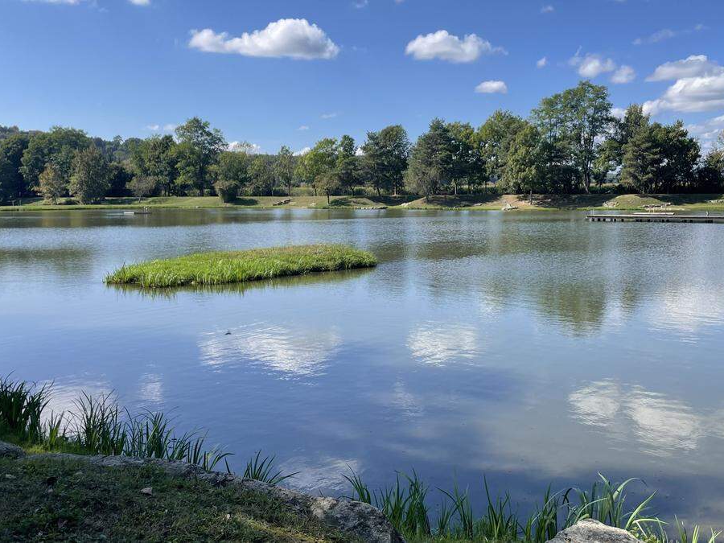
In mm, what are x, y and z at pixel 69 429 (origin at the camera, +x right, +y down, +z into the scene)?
(-4132, 2236, 8905)

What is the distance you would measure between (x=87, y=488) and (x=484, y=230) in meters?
45.3

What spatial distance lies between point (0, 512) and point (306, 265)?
2163 centimetres

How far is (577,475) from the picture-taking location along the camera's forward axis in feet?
23.4

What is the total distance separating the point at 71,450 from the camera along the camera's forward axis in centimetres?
697

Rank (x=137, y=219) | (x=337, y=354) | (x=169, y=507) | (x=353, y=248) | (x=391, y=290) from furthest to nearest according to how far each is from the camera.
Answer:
(x=137, y=219), (x=353, y=248), (x=391, y=290), (x=337, y=354), (x=169, y=507)

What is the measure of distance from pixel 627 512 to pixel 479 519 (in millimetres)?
1635

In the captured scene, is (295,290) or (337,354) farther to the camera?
(295,290)

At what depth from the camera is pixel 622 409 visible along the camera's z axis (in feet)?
30.1

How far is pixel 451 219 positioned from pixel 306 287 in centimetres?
4544

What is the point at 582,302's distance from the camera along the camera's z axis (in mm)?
17849

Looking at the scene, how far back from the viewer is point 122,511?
4.48 meters

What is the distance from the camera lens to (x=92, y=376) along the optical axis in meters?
11.9

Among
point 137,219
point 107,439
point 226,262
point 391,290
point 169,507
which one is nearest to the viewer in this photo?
point 169,507

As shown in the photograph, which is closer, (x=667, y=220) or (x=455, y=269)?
(x=455, y=269)

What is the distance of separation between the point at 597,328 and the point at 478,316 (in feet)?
10.3

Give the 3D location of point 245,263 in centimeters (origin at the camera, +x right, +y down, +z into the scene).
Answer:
(-467, -32, 2491)

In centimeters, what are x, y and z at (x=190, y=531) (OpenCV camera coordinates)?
(-116, 176, 420)

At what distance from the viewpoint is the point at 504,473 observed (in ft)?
23.9

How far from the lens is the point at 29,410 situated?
25.7 ft

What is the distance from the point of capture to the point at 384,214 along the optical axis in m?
79.1

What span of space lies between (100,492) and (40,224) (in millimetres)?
64974
